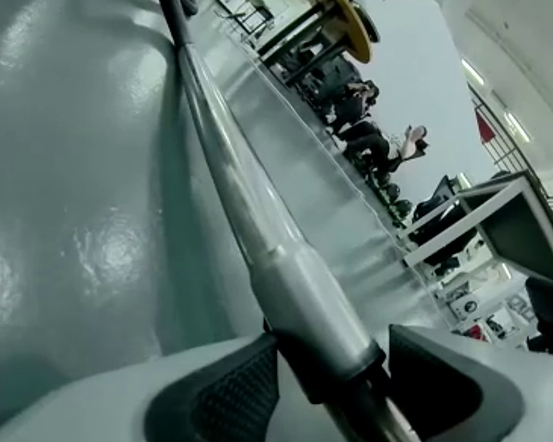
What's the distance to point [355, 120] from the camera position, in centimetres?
Roughly 291 cm from the viewpoint.
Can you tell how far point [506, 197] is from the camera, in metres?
Approximately 0.69 m.
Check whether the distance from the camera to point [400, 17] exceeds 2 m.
Yep
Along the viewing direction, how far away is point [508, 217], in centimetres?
About 93 cm from the camera.
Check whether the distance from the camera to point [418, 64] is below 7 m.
Yep
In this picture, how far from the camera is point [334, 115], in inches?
Its depth is about 111 in.
